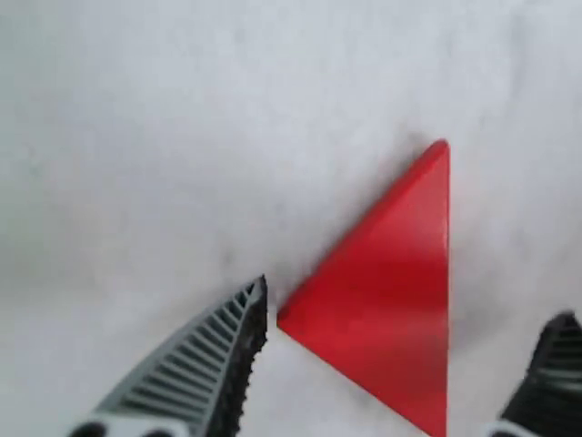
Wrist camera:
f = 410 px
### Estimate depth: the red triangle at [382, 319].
119 millimetres

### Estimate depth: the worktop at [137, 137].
112 millimetres

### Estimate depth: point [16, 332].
128 millimetres

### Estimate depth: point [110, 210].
118 millimetres

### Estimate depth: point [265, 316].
116 millimetres

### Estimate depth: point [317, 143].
113 millimetres

